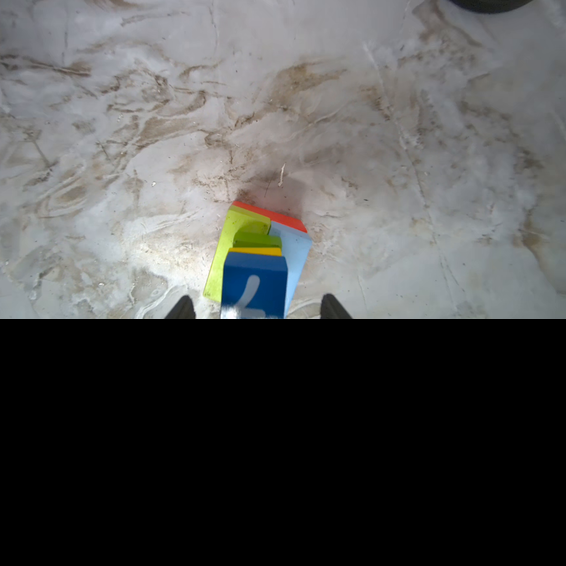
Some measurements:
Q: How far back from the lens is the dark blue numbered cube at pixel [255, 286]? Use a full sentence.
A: Looking through the camera, the dark blue numbered cube at pixel [255, 286] is about 4 inches away.
